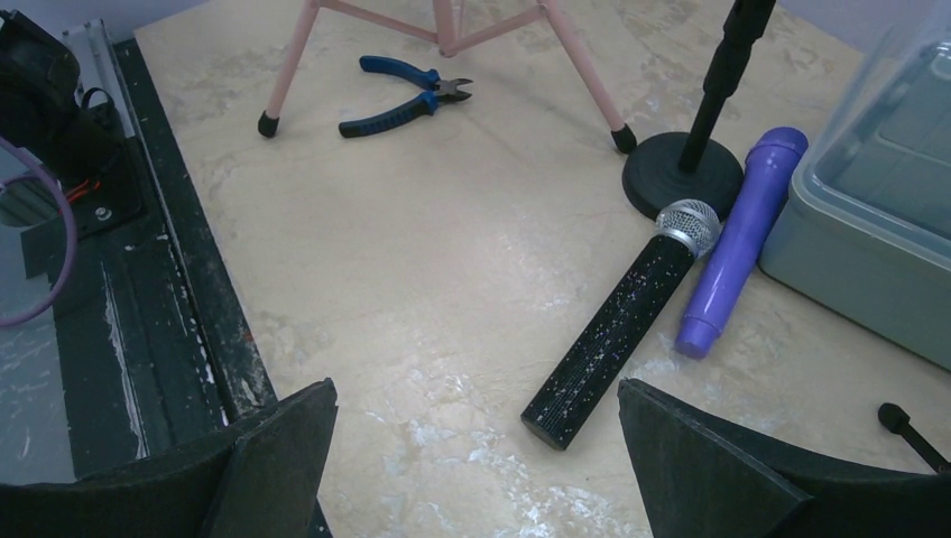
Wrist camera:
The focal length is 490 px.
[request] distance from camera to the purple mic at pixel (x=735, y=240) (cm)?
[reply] Somewhere near 37.8 centimeters.
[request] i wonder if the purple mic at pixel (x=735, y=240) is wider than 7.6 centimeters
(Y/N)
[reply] N.
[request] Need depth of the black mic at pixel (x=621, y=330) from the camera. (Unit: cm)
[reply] Maybe 35.6 centimeters.
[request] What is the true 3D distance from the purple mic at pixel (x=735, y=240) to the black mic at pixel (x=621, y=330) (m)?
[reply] About 0.119 meters.
